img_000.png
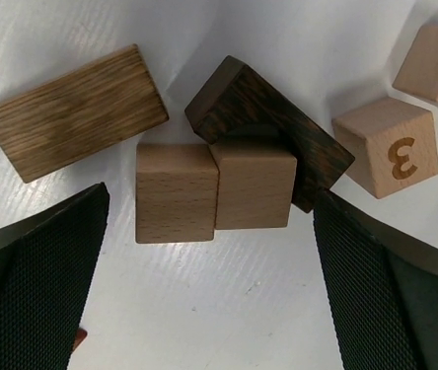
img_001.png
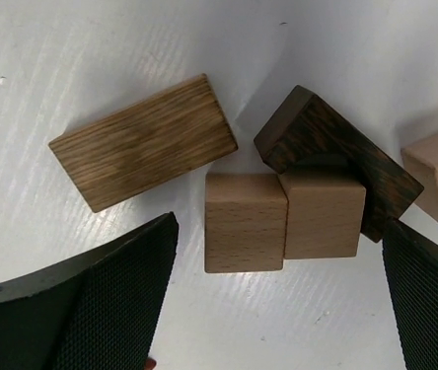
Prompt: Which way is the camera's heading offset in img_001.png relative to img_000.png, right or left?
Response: left

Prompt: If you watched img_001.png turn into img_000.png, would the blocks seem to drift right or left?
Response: left

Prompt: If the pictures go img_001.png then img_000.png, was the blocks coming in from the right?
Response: yes

